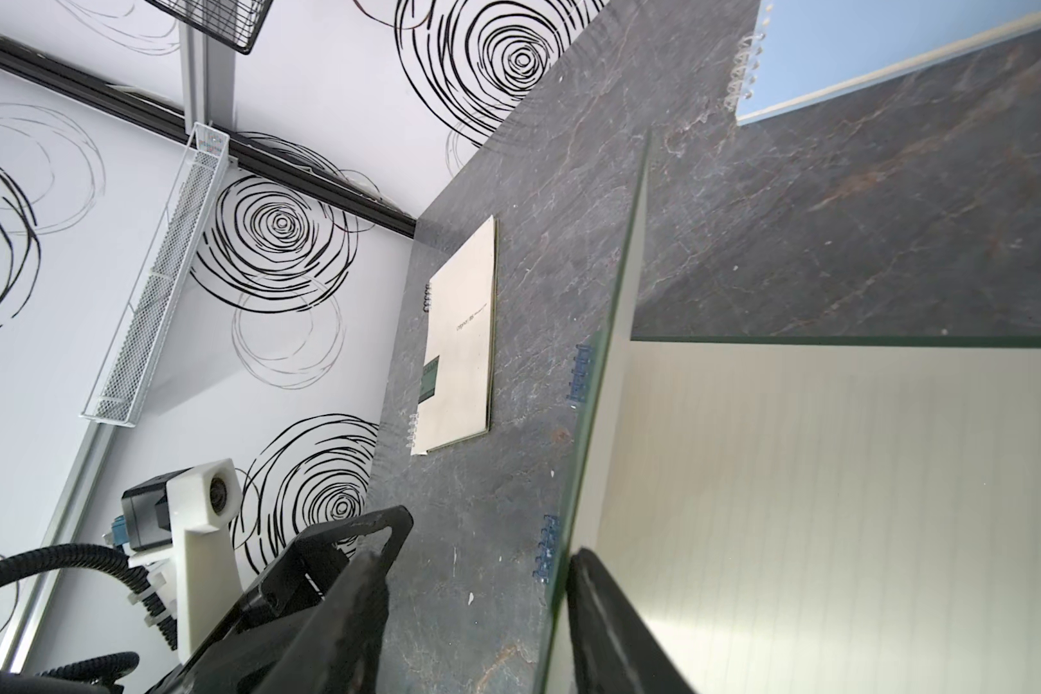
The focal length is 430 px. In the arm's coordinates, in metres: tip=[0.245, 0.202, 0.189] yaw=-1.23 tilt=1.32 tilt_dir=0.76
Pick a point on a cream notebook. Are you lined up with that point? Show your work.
Cream notebook: pixel (455, 388)
Where the gripper would land if lowered straight down: (845, 614)
Error right in the picture ≈ -0.320 m
Error up in the picture ≈ 0.235 m
Picture right, in the arm's axes = (cos(yaw), sin(yaw)) = (cos(-1.23), sin(-1.23)) = (0.334, -0.942)
Picture up, in the arm's axes = (-sin(yaw), cos(yaw)) = (0.942, 0.334)
Move = error right × picture right + error up × picture up = -0.320 × (0.334, -0.942) + 0.235 × (0.942, 0.334) = (0.114, 0.380) m
Target = tip + move = (0.245, 0.202) + (0.114, 0.380) = (0.359, 0.582) m
Length of the move = √(0.114² + 0.380²) = 0.397 m
Lined up (within 0.02 m)? 0.397 ≥ 0.02, so no
